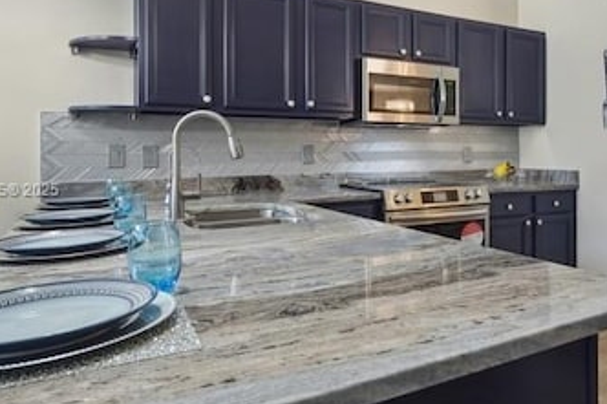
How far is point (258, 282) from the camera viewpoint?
3.53 feet

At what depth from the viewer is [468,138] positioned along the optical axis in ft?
14.2

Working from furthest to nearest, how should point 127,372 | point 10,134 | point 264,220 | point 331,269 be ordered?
1. point 10,134
2. point 264,220
3. point 331,269
4. point 127,372

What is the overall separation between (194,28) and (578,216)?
290cm

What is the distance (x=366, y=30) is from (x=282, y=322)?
306cm

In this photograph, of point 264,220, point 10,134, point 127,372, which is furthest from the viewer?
point 10,134

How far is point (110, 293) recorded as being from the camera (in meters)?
0.92

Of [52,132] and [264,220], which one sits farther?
[52,132]

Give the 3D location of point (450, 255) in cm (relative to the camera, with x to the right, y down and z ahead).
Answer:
(34, 12, 123)

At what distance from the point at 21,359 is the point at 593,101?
12.8 ft

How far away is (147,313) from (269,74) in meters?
2.62

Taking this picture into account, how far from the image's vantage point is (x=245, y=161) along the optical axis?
3657 millimetres

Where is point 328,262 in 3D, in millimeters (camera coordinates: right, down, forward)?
(62, 133, 1239)

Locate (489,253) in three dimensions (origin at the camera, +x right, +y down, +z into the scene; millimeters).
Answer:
(436, 120, 1236)

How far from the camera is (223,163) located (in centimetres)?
361

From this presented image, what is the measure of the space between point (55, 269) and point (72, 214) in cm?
93

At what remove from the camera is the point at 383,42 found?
3612 millimetres

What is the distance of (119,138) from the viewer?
340 cm

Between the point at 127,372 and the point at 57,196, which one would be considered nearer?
the point at 127,372

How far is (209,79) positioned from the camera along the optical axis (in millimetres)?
3162

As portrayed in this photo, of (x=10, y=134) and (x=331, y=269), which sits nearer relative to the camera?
(x=331, y=269)

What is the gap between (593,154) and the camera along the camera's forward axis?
366cm

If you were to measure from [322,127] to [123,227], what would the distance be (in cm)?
229
